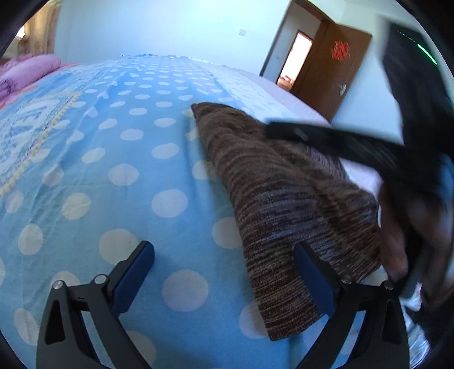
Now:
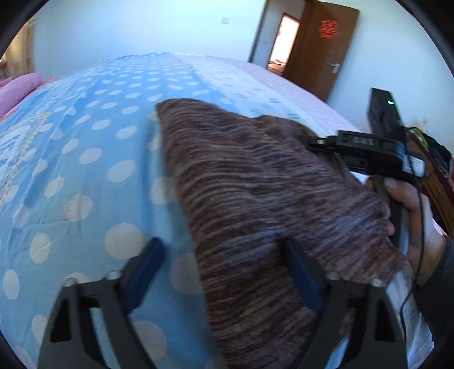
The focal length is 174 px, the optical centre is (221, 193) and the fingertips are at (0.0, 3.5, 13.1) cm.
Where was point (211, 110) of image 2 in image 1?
[240, 116]
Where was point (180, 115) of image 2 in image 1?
[217, 117]
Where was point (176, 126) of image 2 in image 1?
[214, 125]
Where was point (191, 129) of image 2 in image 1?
[226, 129]
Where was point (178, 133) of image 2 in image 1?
[216, 130]
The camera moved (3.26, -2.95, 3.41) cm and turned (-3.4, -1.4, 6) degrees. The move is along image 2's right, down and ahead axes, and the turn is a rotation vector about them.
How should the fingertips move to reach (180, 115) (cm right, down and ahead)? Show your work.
Same point in image 1: (217, 117)
Lens distortion: too large to triangulate
Estimated depth ≈ 15.3 cm
Right of the camera ≈ -4.0 cm
Down from the camera ≈ -7.5 cm
Offset = (right, down, depth) - fingertips = (-4.0, -7.5, 15.3) - (0.0, 3.5, 13.1) = (-4.0, -11.0, 2.2) cm
Between the fingers? no
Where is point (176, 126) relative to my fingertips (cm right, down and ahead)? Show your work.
Same point in image 1: (214, 125)
Lens distortion: too large to triangulate
Estimated depth ≈ 14.4 cm
Right of the camera ≈ -4.1 cm
Down from the camera ≈ -6.0 cm
Offset = (right, down, depth) - fingertips = (-4.1, -6.0, 14.4) - (0.0, 3.5, 13.1) = (-4.1, -9.5, 1.3) cm
Between the fingers? no
